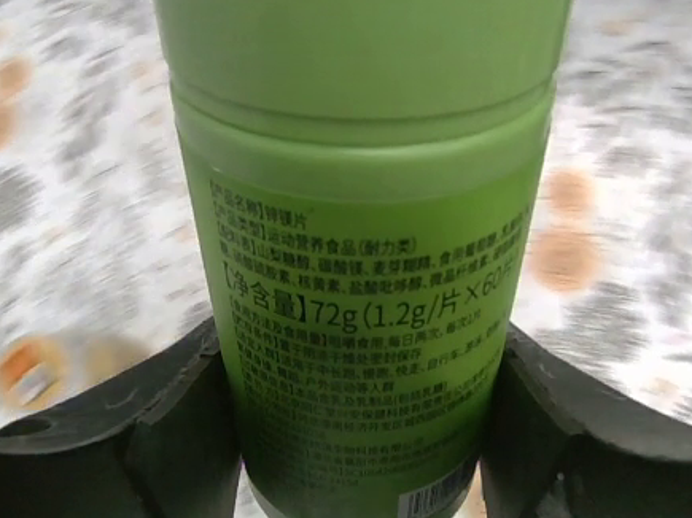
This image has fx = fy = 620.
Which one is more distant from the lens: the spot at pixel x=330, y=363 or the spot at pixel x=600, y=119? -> spot at pixel x=600, y=119
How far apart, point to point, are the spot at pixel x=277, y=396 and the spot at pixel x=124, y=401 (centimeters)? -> 2.1
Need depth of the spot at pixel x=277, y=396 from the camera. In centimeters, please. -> 9.3
